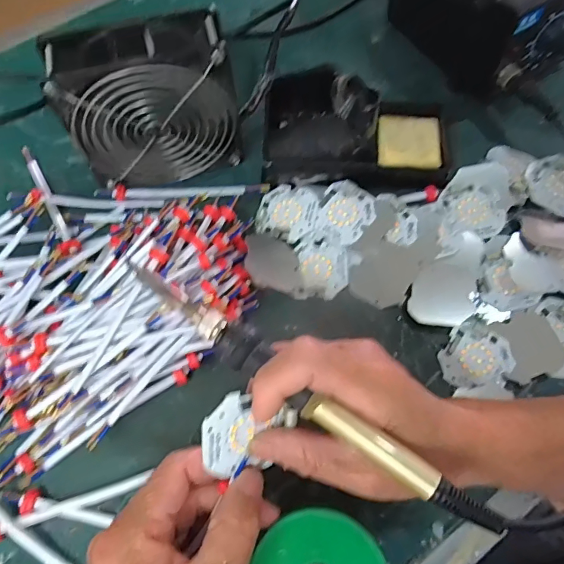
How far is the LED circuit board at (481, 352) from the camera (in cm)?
32.9
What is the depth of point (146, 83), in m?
0.318
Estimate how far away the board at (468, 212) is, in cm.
36.5
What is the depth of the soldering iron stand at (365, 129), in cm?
36.4
